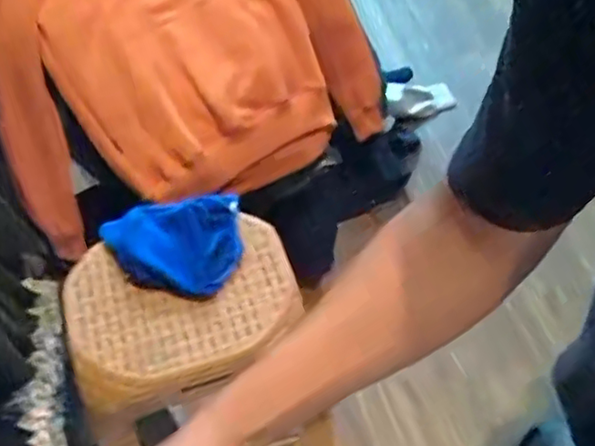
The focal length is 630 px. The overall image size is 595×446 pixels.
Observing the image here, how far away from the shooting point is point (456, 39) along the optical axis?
5.989ft

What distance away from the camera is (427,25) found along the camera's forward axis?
1.87m

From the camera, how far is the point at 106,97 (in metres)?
1.03

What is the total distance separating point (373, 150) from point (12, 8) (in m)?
0.80

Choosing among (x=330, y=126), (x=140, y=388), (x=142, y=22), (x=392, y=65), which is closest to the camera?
(x=140, y=388)

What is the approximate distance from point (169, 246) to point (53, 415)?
511mm

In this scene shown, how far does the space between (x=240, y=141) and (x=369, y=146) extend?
0.48 meters

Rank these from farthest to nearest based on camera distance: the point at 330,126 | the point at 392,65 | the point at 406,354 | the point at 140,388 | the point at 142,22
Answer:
1. the point at 392,65
2. the point at 330,126
3. the point at 142,22
4. the point at 140,388
5. the point at 406,354

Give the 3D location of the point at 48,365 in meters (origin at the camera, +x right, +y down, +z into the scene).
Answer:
(-0.465, 0.266, 1.185)

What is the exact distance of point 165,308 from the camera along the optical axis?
0.84 metres

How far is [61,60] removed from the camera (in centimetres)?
105.8

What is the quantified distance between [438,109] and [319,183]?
1.471ft

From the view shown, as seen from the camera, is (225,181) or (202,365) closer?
(202,365)

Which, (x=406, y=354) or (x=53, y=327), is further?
(x=53, y=327)

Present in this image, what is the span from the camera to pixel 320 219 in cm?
144.6

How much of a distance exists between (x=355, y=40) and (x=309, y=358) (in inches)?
39.53

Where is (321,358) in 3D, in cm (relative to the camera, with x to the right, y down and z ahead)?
(1.8, 10.0, 47.0)

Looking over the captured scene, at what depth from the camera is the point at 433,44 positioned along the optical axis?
182.7 centimetres

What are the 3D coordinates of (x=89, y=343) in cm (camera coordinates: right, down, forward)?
(-26.9, 15.6, 82.0)

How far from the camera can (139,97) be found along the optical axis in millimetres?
1045

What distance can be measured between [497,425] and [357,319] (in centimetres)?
82.4

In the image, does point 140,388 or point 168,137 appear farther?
point 168,137

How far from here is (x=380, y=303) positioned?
1.569 feet
